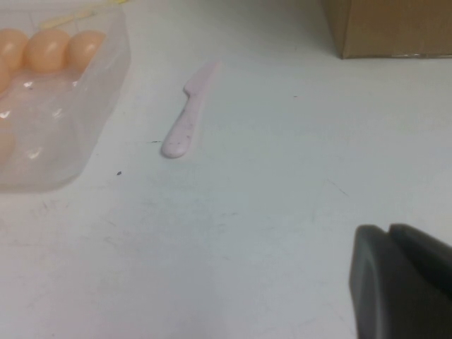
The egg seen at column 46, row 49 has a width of 1.5 in.
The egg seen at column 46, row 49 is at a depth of 16.4 in.
